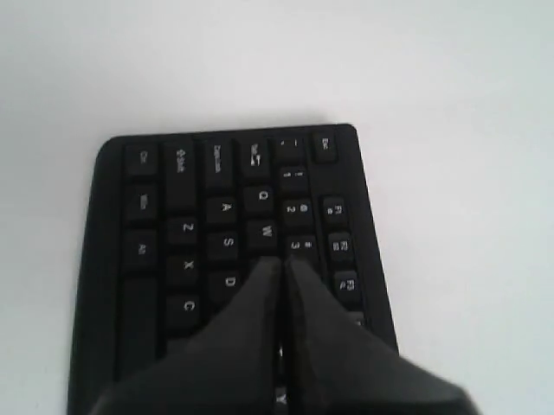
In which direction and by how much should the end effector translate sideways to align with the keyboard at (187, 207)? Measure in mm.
Left by 44 millimeters.
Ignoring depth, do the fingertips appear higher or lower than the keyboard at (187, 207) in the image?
Lower.
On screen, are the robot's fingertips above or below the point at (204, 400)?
Above.
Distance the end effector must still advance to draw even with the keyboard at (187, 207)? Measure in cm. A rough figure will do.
Roughly 9 centimeters.
